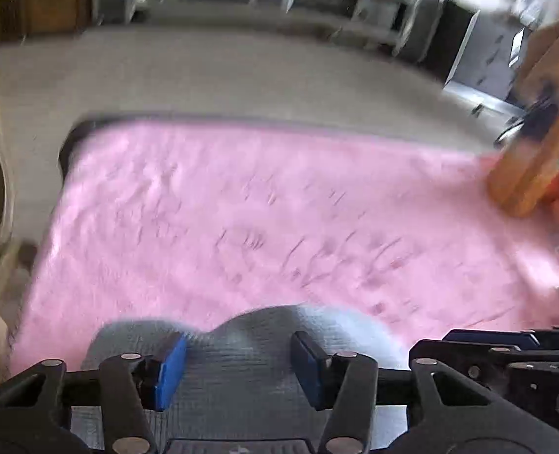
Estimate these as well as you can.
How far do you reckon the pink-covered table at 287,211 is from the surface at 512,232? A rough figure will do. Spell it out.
thirteen inches
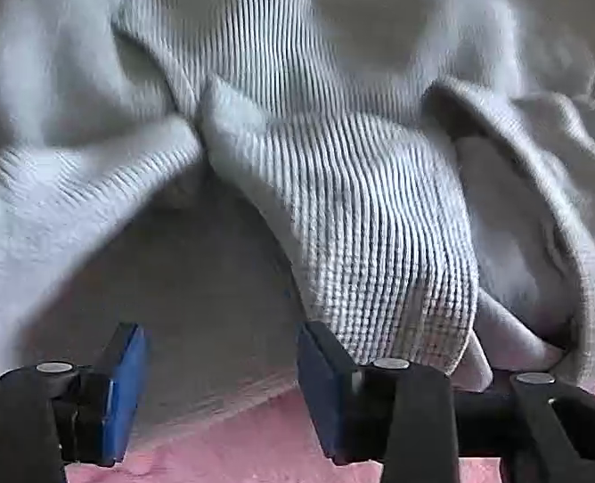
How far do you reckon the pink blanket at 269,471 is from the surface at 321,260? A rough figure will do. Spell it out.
three inches
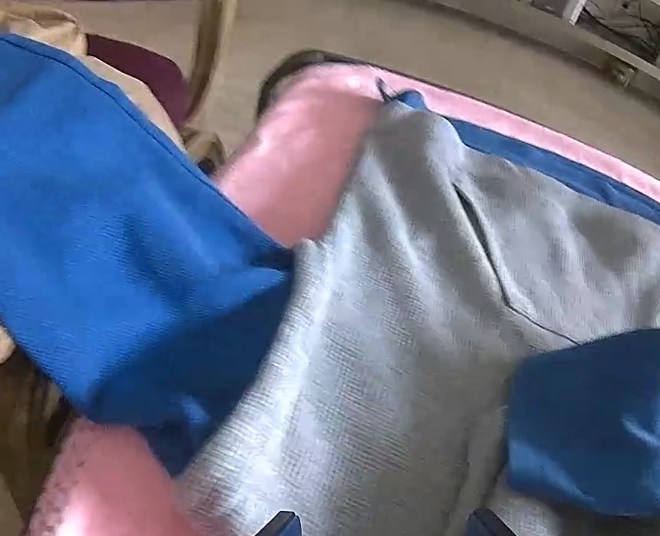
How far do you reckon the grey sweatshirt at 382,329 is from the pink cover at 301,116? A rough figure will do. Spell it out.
ten inches
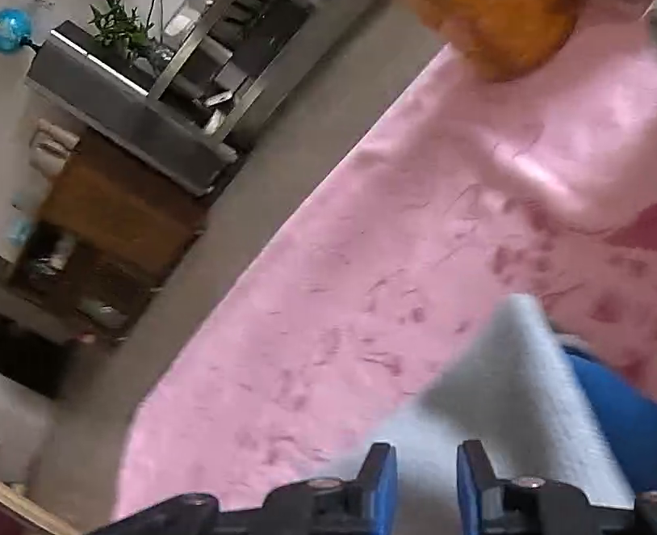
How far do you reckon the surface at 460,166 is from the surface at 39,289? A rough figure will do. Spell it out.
ninety-nine inches
